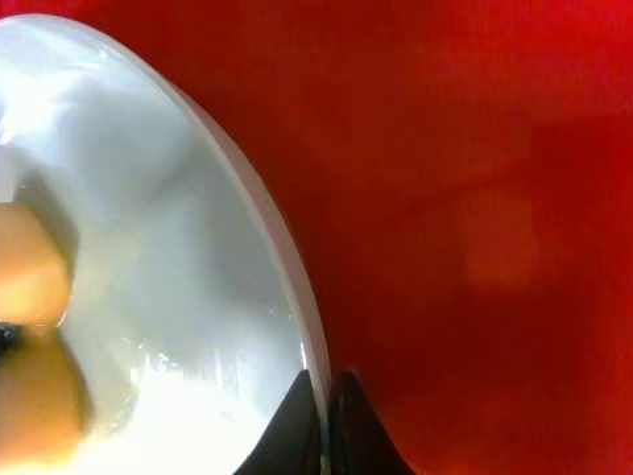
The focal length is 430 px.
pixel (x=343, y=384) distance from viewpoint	0.084 meters.
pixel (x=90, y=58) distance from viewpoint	0.129 meters.
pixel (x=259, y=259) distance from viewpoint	0.107 meters.
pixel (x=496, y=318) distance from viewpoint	0.087 meters.
